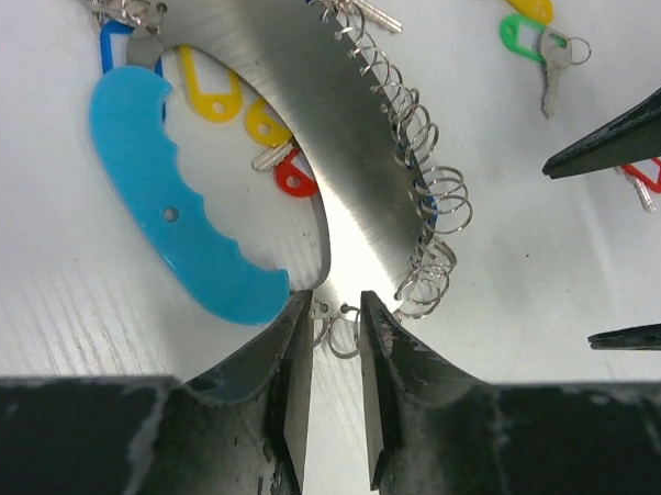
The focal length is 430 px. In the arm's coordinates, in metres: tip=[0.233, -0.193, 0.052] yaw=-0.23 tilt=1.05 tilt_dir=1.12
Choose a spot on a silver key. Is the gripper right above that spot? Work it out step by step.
Silver key: pixel (558, 57)
Going straight down, the gripper lands at: (301, 299)
Gap right in the image ≈ 0.158 m
Gap up in the image ≈ 0.142 m
Image right, in the arm's axes = (cos(yaw), sin(yaw)) = (cos(-0.23), sin(-0.23)) = (0.974, -0.228)
Image up, in the arm's axes = (-sin(yaw), cos(yaw)) = (0.228, 0.974)
Move = gap right × image right + gap up × image up = 0.158 × (0.974, -0.228) + 0.142 × (0.228, 0.974) = (0.186, 0.102) m
Goal = tip + move = (0.233, -0.193) + (0.186, 0.102) = (0.419, -0.091) m
Distance to move = √(0.186² + 0.102²) = 0.212 m
Lined up (within 0.02 m)? 0.212 ≥ 0.02, so no
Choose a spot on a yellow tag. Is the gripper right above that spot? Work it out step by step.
Yellow tag: pixel (267, 132)
Going straight down, the gripper lands at: (301, 299)
Gap right in the image ≈ -0.017 m
Gap up in the image ≈ 0.073 m
Image right, in the arm's axes = (cos(yaw), sin(yaw)) = (cos(-0.23), sin(-0.23)) = (0.974, -0.228)
Image up, in the arm's axes = (-sin(yaw), cos(yaw)) = (0.228, 0.974)
Move = gap right × image right + gap up × image up = -0.017 × (0.974, -0.228) + 0.073 × (0.228, 0.974) = (0.000, 0.075) m
Goal = tip + move = (0.233, -0.193) + (0.000, 0.075) = (0.233, -0.118) m
Distance to move = √(0.000² + 0.075²) = 0.075 m
Lined up (within 0.02 m)? 0.075 ≥ 0.02, so no
